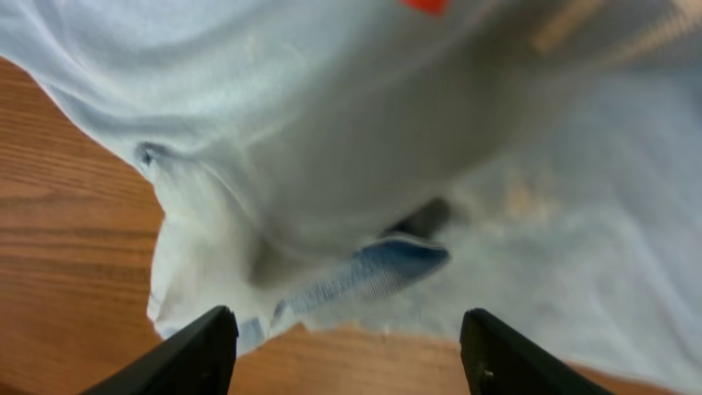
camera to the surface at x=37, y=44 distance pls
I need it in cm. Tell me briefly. The surface at x=37, y=44 lies at roughly 14.1 centimetres from the camera.
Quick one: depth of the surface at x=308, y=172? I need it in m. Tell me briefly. From the lens, the surface at x=308, y=172 is about 0.130 metres away.
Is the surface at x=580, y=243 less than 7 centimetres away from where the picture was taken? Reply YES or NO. NO
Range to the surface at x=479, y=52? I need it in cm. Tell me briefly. The distance from the camera to the surface at x=479, y=52 is 10.4 centimetres.
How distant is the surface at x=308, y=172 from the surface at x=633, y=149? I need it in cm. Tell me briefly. The distance separating the surface at x=633, y=149 and the surface at x=308, y=172 is roughly 10.2 centimetres.
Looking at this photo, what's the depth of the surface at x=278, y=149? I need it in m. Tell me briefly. The surface at x=278, y=149 has a depth from the camera of 0.130 metres.
